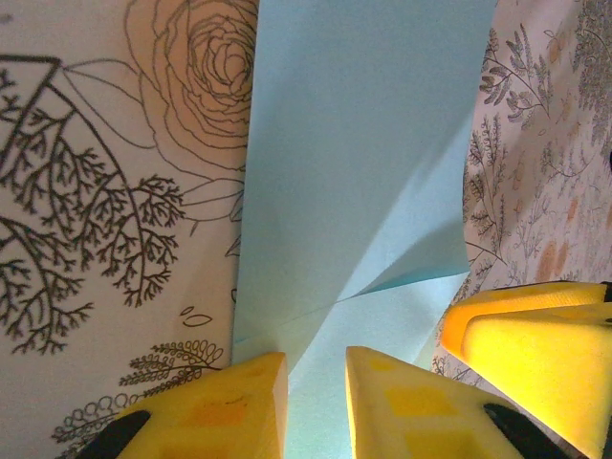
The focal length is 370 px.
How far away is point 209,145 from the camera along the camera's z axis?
6.9 centimetres

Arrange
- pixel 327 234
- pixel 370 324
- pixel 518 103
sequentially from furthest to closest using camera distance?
pixel 518 103, pixel 370 324, pixel 327 234

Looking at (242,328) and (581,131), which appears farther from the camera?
(581,131)

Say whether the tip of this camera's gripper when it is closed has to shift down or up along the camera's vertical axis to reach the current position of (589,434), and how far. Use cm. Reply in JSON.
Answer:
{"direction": "down", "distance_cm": 1.7}

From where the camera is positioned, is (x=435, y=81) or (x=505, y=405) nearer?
(x=505, y=405)

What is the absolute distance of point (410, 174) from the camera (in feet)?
0.38

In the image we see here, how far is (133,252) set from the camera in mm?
64

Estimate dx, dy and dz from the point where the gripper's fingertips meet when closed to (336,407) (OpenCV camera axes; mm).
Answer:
(7, 21, 22)

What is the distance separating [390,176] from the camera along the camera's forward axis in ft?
0.36

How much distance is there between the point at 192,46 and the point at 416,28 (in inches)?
2.67

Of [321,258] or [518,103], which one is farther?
[518,103]

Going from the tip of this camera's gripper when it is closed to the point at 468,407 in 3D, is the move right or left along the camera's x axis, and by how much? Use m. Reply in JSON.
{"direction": "right", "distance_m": 0.025}

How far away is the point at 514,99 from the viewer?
0.16m

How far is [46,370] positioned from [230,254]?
36 millimetres

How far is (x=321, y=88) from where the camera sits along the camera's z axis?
85 millimetres

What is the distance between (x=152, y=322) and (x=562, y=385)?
104 millimetres

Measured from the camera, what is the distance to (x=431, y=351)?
6.13 inches

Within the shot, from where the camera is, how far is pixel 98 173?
5.8cm

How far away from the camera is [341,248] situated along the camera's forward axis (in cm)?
10.1

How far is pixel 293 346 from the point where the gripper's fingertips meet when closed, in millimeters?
8

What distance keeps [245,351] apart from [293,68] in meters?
0.06

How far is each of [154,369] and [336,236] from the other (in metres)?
0.05

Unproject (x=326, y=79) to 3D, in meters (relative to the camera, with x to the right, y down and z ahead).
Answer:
(0.004, -0.034, 0.085)

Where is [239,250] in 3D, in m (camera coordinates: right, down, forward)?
(-0.015, 0.004, 0.079)

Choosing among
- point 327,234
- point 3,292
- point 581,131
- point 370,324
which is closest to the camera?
point 3,292

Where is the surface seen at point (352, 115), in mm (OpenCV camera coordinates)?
(11, -29, 93)

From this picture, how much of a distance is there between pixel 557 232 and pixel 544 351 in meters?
0.19
